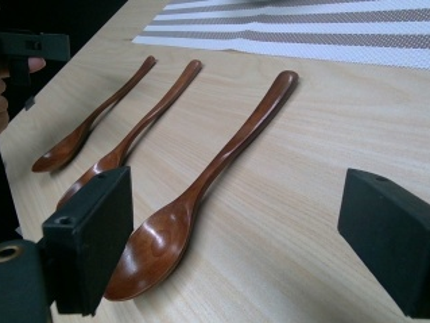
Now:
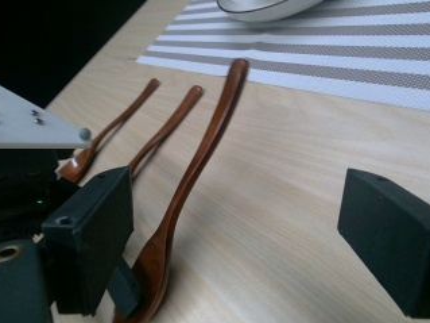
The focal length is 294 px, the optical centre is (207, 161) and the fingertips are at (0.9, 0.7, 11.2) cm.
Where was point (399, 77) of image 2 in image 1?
[409, 39]
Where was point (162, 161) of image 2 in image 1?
[158, 137]
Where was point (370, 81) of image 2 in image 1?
[379, 45]
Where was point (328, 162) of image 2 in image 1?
[337, 129]
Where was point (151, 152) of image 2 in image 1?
[146, 128]
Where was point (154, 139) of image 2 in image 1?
[149, 115]
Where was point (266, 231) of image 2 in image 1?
[270, 202]
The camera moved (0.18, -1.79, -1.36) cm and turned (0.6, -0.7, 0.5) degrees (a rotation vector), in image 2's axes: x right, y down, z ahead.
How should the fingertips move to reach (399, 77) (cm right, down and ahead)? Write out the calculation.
In image 1: (409, 39)
Lens distortion: small
Without the rotation = (409, 39) rotated by (-0.6, 0.7, -0.5) degrees = (412, 40)
Parallax in y = 40 − 77 = -37 px
Pixels from centre = 40 − 161 = -121 px
Depth = (focal length × move down − pixels from centre × move ahead) ÷ parallax = (294 × (-1.79) − (-121) × (-1.36)) ÷ (-37) = (-526.26 − 164.56) ÷ (-37) = -690.82 ÷ (-37) = 18.7 cm
Right of the camera ≈ 12.4 cm
Down from the camera ≈ -5.4 cm
From the fingertips = (right, down, depth) − fingertips = (12.4, -5.4, 18.7) − (0.9, 0.7, 11.2) = (11.5, -6.1, 7.5) cm
Would the fingertips close on that exact spot? no
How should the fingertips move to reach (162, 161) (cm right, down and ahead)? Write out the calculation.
In image 1: (158, 137)
Lens distortion: small
Without the rotation = (158, 137) rotated by (-0.6, 0.7, -0.5) degrees = (162, 141)
Parallax in y = 141 − 161 = -20 px
Pixels from centre = 141 − 161 = -20 px
Depth = (focal length × move down − pixels from centre × move ahead) ÷ parallax = (294 × (-1.79) − (-20) × (-1.36)) ÷ (-20) = (-526.26 − 27.2) ÷ (-20) = -553.46 ÷ (-20) = 27.7 cm
Right of the camera = (x − centre x) × depth ÷ focal length = (162 − 207) × 27.7 ÷ 294 = -4.2 cm
Down from the camera = (y − centre y) × depth ÷ focal length = (161 − 161) × 27.7 ÷ 294 = 0.0 cm
From the fingertips = (right, down, depth) − fingertips = (-4.2, 0.0, 27.7) − (0.9, 0.7, 11.2) = (-5.1, -0.7, 16.5) cm
Would the fingertips close on that exact spot? no
